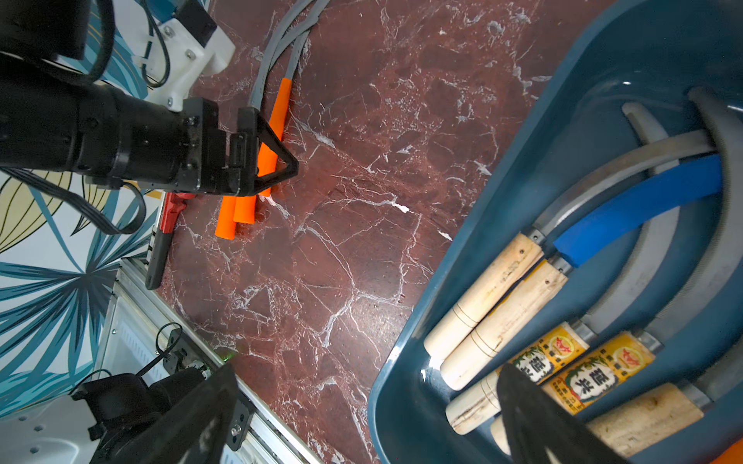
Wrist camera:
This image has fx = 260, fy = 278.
**Question:** After a 170 mm push forward along its pointing axis, is the end effector still shy of the blue blade at (671, 186)? Write 1 for yes and 0 for no.
**Answer:** 0

**Question:** After a 70 mm push forward along its pointing axis, is the end effector still shy of the shallow dark teal plastic tray at (656, 47)? Write 1 for yes and 0 for no.
**Answer:** 1

**Question:** After a 600 mm push forward along its pointing axis, is the end effector still shy of the orange-handled sickle at (243, 205)? Write 1 for yes and 0 for no.
**Answer:** 0

**Question:** Going by the picture from the wrist, should the gripper shift up or shift down to point at the shallow dark teal plastic tray at (656, 47)?
**Answer:** As shown by the wrist cam, the gripper reaches the shallow dark teal plastic tray at (656, 47) in aim by moving up.

**Question:** Does the end effector need a leftward or rightward shift to align with the shallow dark teal plastic tray at (656, 47)?
**Answer:** To grasp the shallow dark teal plastic tray at (656, 47), the jaws have to slide right.

**Question:** Which horizontal and vertical shift centers the end effector on the blue blade at (671, 186)?
**Answer:** To point right at the blue blade at (671, 186), I need to shift 208 mm right and 33 mm up.

